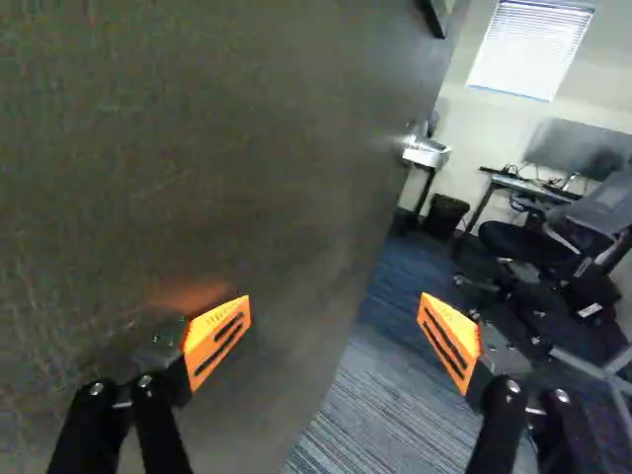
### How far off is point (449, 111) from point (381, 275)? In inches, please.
73.8 in

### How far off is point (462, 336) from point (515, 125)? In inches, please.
112.2 in

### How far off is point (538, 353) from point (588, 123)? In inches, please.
76.4 in

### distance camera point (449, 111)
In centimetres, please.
237.6 cm

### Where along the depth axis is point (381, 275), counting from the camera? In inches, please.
71.5 in

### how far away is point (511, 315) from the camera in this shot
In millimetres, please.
1663 mm

